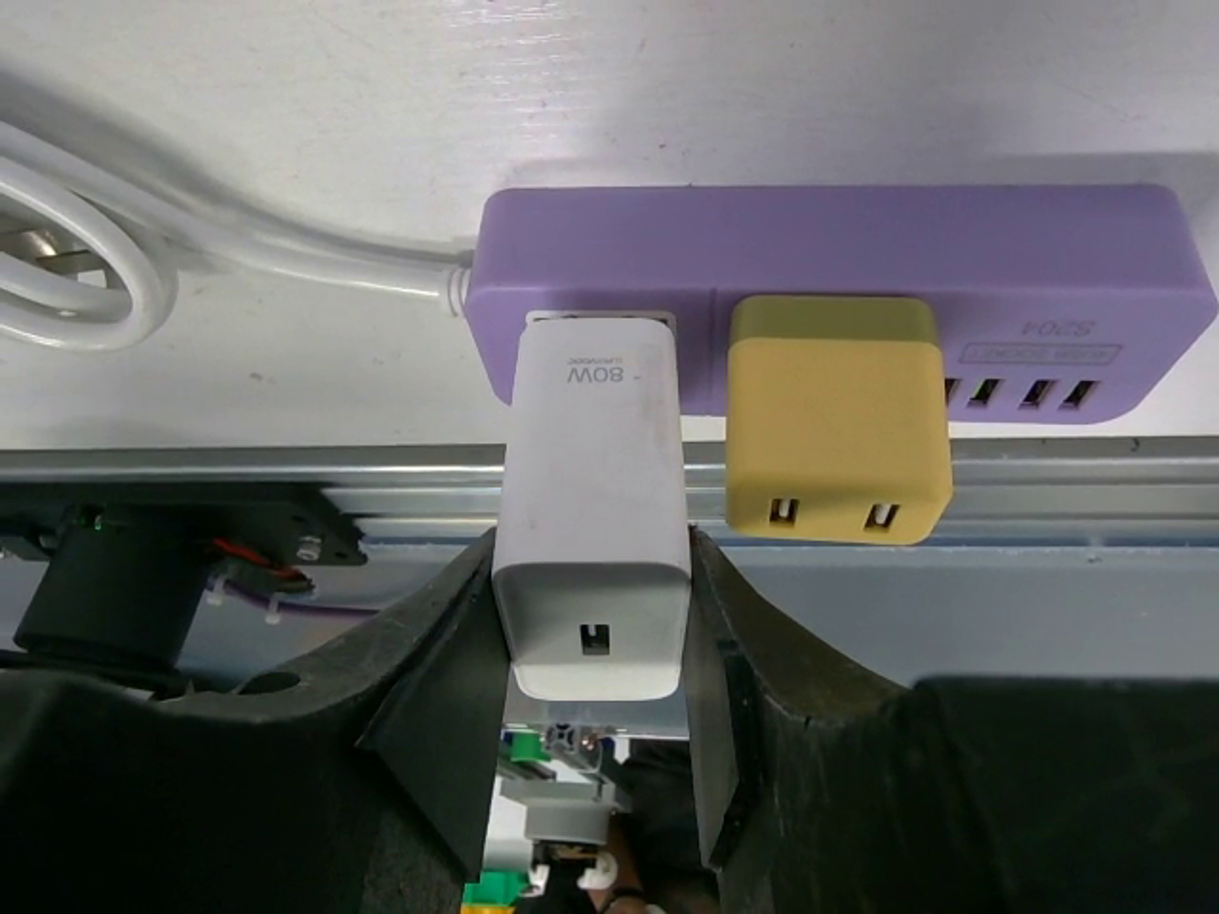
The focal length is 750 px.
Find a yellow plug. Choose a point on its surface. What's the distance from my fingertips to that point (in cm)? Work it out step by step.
Where the fingertips would meet: pixel (597, 546), depth ≈ 14.9 cm
Yellow plug: pixel (840, 457), depth ≈ 13.3 cm
Ahead = object depth − fingertip depth = 13.3 − 14.9 = -1.6 cm
Right of the fingertips ≈ 4.4 cm
Down from the fingertips ≈ -1.8 cm
Total distance = √(ahead² + right² + down²) = √((-1.6)² + 4.4² + (-1.8)²) = 5.0 cm
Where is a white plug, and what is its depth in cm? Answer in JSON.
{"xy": [591, 579], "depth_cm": 11.4}
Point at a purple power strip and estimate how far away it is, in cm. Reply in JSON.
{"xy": [1069, 294], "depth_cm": 14.9}
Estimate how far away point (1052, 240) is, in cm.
15.4
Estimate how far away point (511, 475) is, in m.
0.12
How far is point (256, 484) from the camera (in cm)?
31.6
